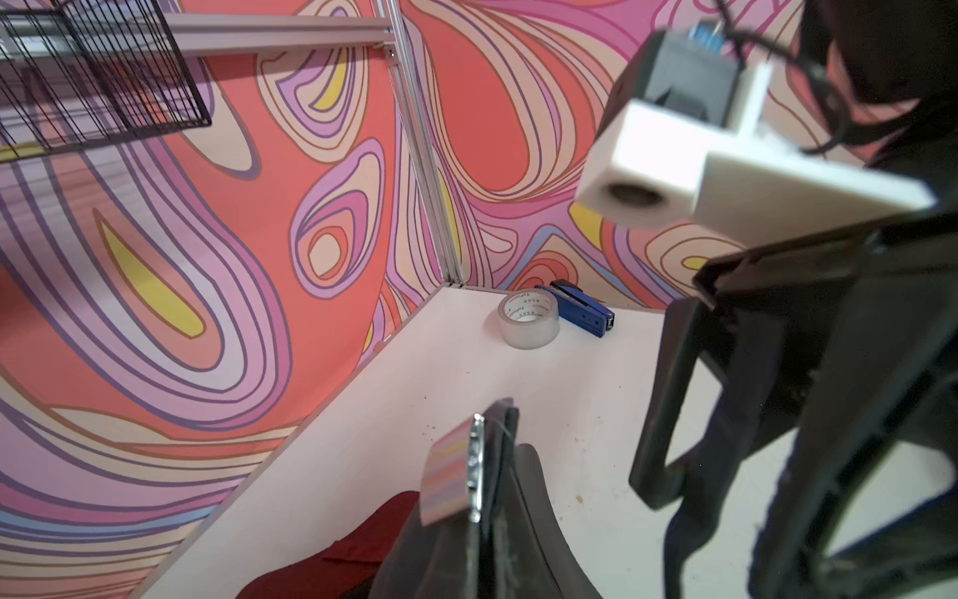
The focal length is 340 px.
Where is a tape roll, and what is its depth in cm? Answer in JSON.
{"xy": [530, 306], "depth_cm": 57.0}
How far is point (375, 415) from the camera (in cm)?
48.2
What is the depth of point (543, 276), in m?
0.707
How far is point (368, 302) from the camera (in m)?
0.623
